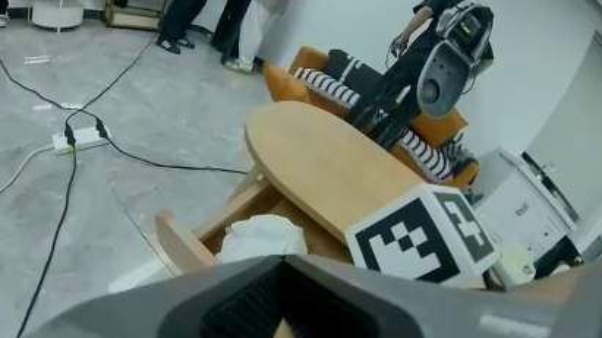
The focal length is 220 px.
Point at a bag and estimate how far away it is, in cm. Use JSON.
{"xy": [261, 239], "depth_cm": 25.4}
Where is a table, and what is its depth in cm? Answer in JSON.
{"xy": [343, 167], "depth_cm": 45.1}
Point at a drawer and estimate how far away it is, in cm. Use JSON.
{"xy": [186, 242], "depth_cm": 23.7}
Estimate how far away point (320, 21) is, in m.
2.162
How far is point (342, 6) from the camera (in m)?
2.007
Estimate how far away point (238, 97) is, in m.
1.624
